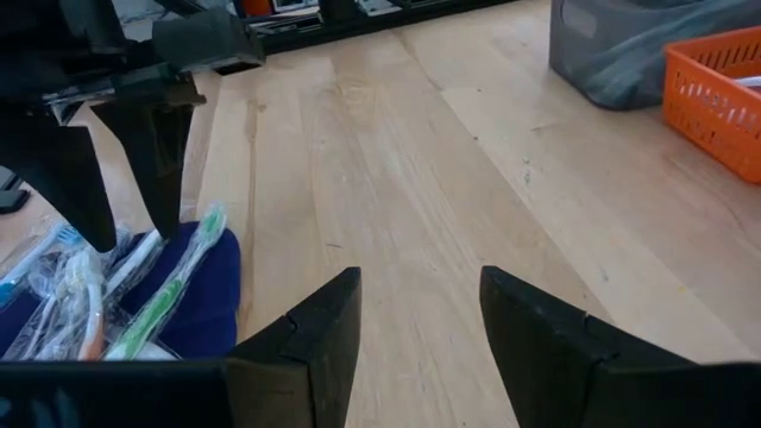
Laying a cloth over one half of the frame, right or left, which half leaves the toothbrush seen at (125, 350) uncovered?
Right.
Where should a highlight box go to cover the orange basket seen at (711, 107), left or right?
Right.
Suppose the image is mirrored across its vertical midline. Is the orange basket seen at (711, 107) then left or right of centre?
Left.
